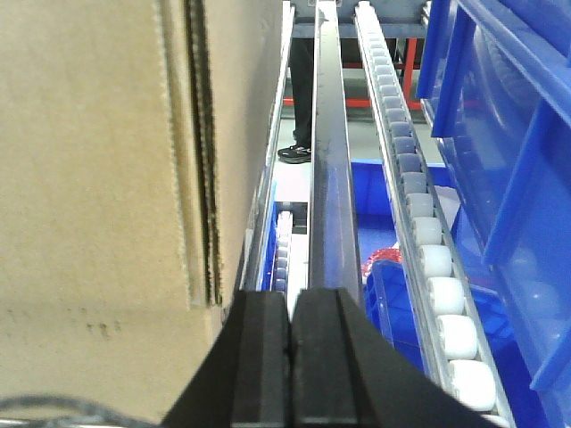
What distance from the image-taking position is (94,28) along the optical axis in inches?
4.41

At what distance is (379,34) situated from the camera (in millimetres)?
802

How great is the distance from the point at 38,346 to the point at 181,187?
112mm

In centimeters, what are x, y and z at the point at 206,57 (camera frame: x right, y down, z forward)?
(-2.3, -4.1, 12.9)

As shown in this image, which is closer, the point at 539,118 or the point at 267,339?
the point at 267,339

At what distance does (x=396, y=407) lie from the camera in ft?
0.21

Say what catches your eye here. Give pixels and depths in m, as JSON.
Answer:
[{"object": "box", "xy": [108, 160], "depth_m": 0.133}]

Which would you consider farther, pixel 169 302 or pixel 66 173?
pixel 169 302

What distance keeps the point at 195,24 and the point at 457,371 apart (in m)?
0.27

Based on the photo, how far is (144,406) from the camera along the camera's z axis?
0.723ft

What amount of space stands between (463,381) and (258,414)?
0.27m

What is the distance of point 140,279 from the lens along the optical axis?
163 millimetres

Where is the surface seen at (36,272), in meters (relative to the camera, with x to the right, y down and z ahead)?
(-0.091, 0.027, 0.162)

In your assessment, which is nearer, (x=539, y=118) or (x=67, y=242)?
(x=67, y=242)

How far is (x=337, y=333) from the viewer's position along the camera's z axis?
90mm

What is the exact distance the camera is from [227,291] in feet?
0.59

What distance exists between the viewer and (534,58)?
22.8 centimetres

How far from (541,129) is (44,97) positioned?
246 millimetres
